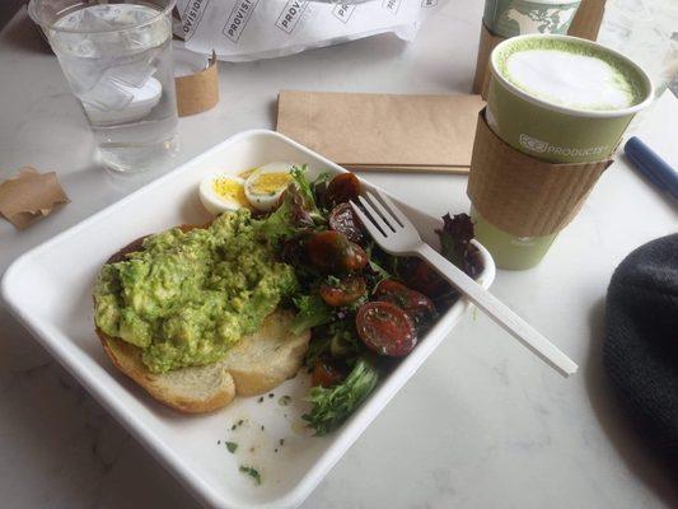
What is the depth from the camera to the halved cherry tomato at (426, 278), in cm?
32.8
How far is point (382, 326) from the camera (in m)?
0.296
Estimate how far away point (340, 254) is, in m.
0.323
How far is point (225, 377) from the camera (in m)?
0.299
